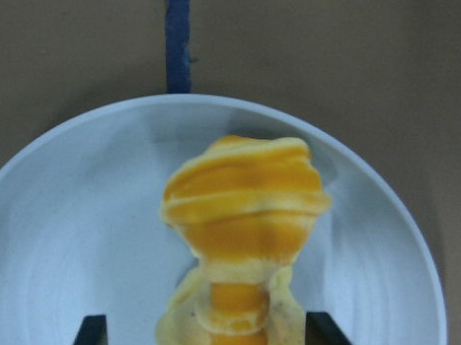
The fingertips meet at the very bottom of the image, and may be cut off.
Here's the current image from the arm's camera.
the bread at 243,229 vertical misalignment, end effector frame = up: 0.039 m
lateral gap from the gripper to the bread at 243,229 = right: 0.012 m
